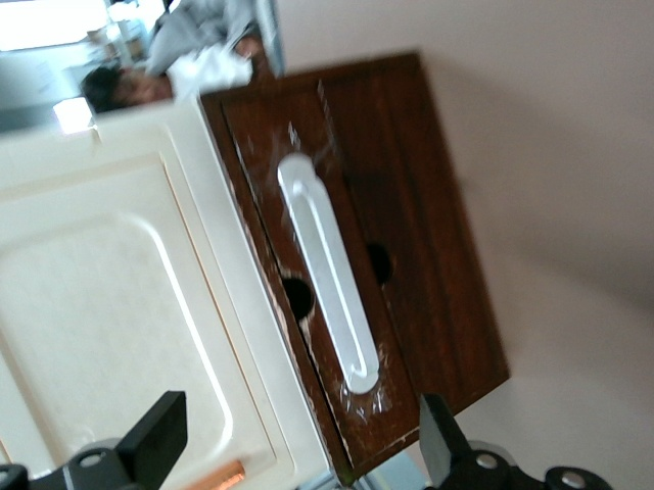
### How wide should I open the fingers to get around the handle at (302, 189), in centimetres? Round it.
Looks like 3 centimetres.

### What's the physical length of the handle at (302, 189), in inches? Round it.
9 inches end to end.

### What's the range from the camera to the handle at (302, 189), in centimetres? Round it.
The handle at (302, 189) sits about 32 centimetres away.

